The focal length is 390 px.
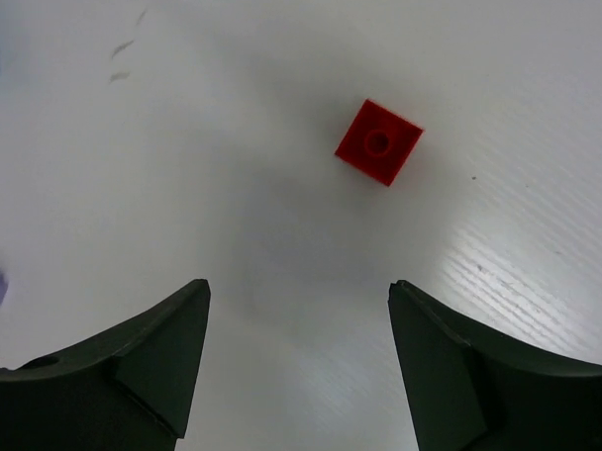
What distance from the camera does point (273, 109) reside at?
223 millimetres

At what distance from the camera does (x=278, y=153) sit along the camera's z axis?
0.737ft

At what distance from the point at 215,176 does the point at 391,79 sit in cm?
11.4

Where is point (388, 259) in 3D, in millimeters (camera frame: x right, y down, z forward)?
(48, 19, 215)

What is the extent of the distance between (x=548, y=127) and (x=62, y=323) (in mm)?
324

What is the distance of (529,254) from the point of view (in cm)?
19.8

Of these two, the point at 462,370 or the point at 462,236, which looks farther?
the point at 462,236

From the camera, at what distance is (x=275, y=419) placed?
240 millimetres

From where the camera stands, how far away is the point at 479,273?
0.670 ft

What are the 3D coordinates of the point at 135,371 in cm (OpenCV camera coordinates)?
(-3.5, 3.1, 8.2)

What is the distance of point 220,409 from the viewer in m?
0.25

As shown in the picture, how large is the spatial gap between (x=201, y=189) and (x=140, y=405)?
167 mm

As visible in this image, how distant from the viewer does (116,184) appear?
0.827 ft

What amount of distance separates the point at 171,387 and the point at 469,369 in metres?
0.08

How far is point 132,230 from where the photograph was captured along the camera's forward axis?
0.25 meters

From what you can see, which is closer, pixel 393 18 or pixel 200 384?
pixel 393 18

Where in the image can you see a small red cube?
(379,142)

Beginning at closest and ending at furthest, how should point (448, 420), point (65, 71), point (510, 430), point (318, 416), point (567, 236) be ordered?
point (510, 430) → point (448, 420) → point (567, 236) → point (318, 416) → point (65, 71)
